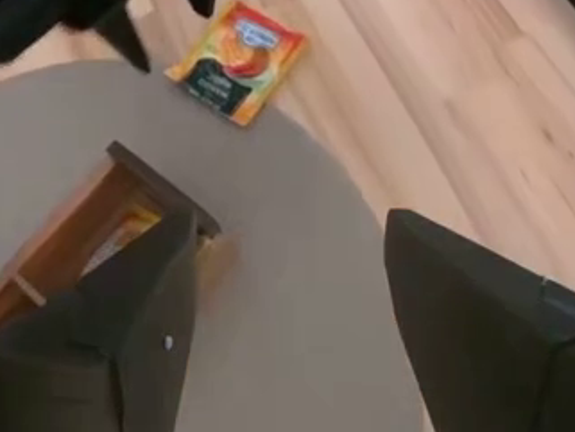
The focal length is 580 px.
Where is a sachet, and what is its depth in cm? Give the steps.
Location: (239, 60)
Opposite edges: (201, 35), (278, 85)
Apparent span = sqrt((278 - 201)**2 + (85 - 35)**2) = 92 px
Real span ~ 6.3 cm
Depth = focal length * real span / apparent span = 580 * 6.3 / 92 = 39.7 cm
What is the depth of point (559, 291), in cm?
7.2
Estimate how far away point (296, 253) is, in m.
0.324
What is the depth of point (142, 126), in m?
0.369
